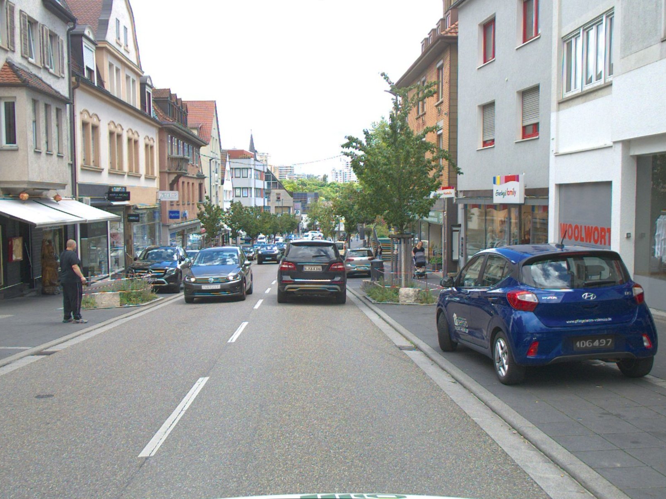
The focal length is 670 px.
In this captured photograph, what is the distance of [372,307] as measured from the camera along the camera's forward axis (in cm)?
1767

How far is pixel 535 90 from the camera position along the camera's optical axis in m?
20.7

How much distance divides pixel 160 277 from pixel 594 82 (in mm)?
14845

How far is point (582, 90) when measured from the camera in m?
16.3

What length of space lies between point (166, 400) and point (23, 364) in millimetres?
3615

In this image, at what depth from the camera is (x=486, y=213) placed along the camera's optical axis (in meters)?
26.6

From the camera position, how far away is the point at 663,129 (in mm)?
12107

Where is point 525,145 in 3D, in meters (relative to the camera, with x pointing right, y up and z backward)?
(5.96, 3.09, -21.01)

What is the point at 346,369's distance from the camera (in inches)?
333

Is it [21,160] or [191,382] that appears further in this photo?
[21,160]

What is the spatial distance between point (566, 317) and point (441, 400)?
5.38ft

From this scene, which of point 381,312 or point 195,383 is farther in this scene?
point 381,312

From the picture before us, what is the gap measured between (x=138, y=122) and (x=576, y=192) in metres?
26.9

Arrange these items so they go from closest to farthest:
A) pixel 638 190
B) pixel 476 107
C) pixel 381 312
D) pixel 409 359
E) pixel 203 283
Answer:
pixel 409 359, pixel 638 190, pixel 381 312, pixel 203 283, pixel 476 107

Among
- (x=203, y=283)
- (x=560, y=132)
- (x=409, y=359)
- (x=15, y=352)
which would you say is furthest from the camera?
(x=203, y=283)

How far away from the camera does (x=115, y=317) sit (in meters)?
15.2

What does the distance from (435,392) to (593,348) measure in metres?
1.73

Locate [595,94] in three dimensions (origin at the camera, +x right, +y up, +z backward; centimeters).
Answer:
(617, 347, -1592)

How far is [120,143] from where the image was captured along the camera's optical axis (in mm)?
33886

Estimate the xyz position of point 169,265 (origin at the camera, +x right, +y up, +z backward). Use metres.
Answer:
(-5.78, -0.55, -23.63)

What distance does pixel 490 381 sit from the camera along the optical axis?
25.3 ft

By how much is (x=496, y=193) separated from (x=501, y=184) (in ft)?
1.64

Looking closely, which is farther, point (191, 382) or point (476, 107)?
point (476, 107)
